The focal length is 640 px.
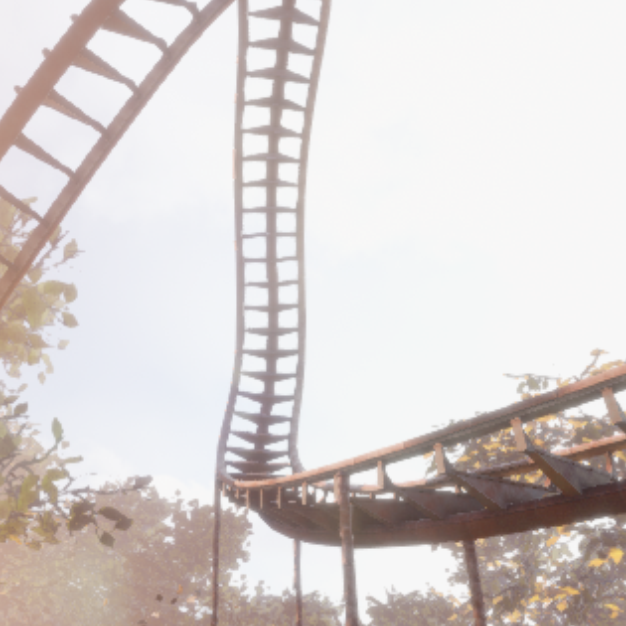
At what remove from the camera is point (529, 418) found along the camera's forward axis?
7.17m

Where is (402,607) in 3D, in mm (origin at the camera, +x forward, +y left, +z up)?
(65660, -9273, -31398)

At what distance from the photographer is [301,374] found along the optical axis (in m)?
20.9

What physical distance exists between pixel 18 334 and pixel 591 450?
13974 mm

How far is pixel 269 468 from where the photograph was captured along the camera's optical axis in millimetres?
18219

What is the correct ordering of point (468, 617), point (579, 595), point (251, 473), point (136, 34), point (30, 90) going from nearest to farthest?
point (30, 90)
point (136, 34)
point (251, 473)
point (579, 595)
point (468, 617)

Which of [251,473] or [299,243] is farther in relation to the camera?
[299,243]

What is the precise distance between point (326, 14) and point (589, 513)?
47.4 feet

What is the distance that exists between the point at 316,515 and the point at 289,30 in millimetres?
14107

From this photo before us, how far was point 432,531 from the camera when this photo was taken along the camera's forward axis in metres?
8.61

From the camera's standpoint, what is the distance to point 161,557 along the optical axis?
61267mm

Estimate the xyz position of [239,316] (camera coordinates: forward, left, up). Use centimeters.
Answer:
(2200, 265, -27)

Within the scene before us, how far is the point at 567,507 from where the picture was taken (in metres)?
7.41

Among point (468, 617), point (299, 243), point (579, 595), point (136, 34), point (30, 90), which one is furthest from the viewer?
point (468, 617)

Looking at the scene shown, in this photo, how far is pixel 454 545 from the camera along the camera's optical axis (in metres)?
70.9

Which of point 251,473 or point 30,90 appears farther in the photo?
point 251,473

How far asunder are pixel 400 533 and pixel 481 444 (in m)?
31.4

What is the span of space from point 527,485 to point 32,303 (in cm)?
1299

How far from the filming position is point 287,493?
15.8 m

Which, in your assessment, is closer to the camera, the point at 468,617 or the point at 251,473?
the point at 251,473

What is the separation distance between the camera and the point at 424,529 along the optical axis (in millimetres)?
8715

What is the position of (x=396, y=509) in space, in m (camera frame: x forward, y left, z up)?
(9.30, -1.17, -2.93)

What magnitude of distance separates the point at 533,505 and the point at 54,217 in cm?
842
